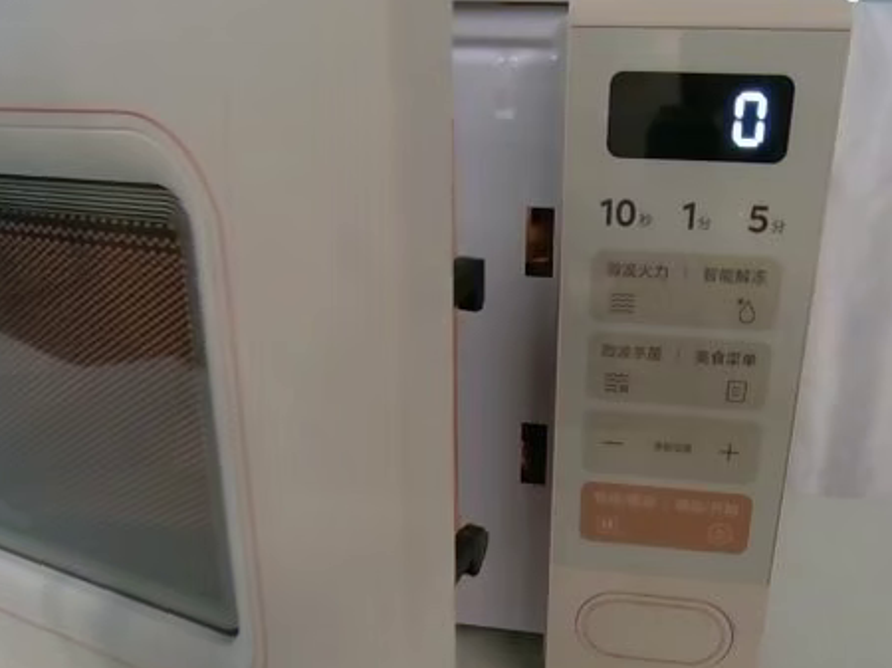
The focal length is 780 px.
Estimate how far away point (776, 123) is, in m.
0.223
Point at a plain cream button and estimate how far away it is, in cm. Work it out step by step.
Pixel: (659, 633)
Edges: (575, 620), (731, 636)
Apparent size = √((731 - 575)² + (636 - 620)²) = 157 px
Physical size ≈ 5.7 cm
Distance = focal length × physical size / apparent size = 780 × 5.7 / 157 = 28.3 cm
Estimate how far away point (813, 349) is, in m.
0.572
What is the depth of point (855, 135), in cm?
50.9
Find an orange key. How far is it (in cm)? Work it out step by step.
Pixel: (669, 518)
Edges: (581, 509), (747, 525)
Apparent size = √((747 - 581)² + (525 - 509)²) = 167 px
Physical size ≈ 5.7 cm
Distance = focal length × physical size / apparent size = 780 × 5.7 / 167 = 26.6 cm
